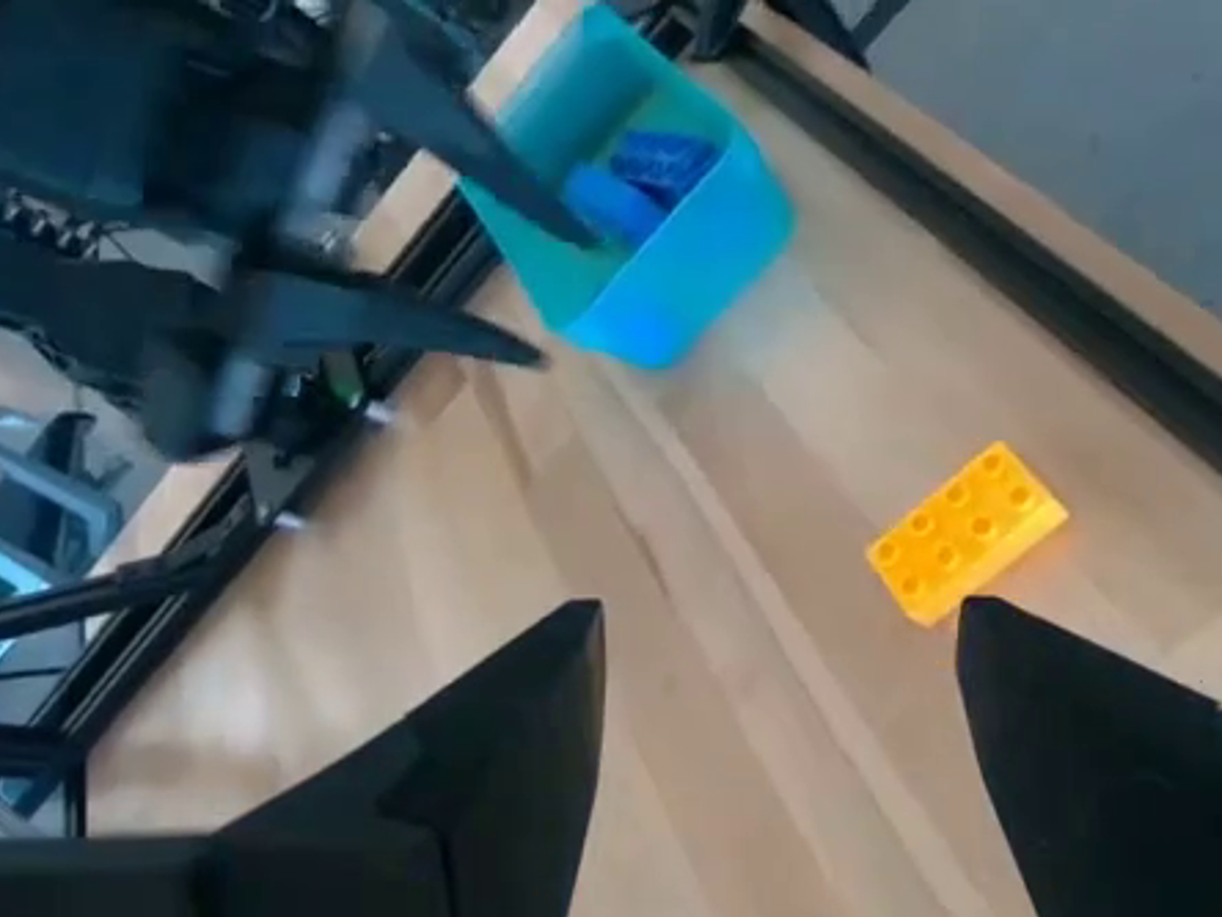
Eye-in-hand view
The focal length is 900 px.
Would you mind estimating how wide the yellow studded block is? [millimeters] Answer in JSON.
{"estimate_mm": 35}
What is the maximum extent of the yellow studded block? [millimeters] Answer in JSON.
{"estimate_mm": 64}
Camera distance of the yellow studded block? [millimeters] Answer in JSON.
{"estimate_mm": 313}
